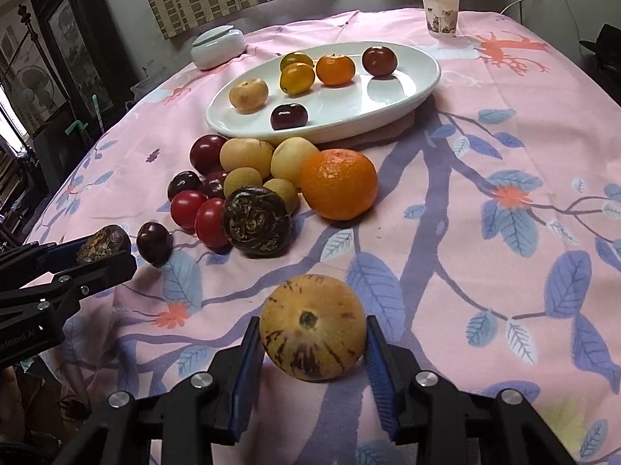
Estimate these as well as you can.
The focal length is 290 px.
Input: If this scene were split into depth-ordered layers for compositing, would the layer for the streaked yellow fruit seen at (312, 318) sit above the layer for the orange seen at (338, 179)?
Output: yes
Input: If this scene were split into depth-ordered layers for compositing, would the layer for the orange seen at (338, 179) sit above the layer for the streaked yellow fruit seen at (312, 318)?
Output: no
